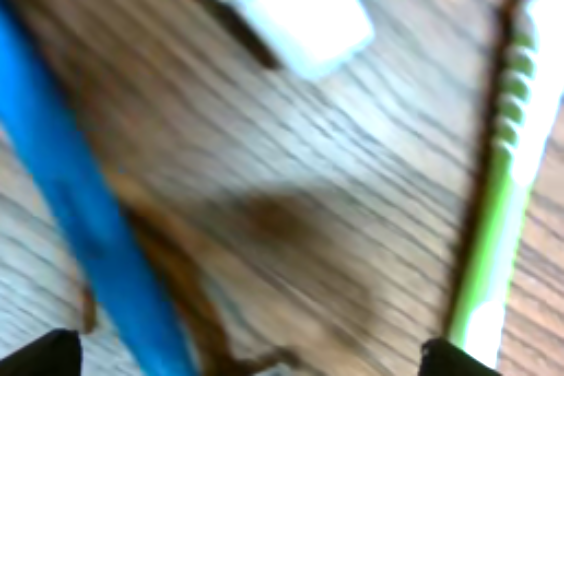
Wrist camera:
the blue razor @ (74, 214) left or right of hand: left
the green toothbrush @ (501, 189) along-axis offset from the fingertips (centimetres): 2.4
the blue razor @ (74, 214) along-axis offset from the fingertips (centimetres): 0.7
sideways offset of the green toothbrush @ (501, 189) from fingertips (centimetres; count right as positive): 6.2
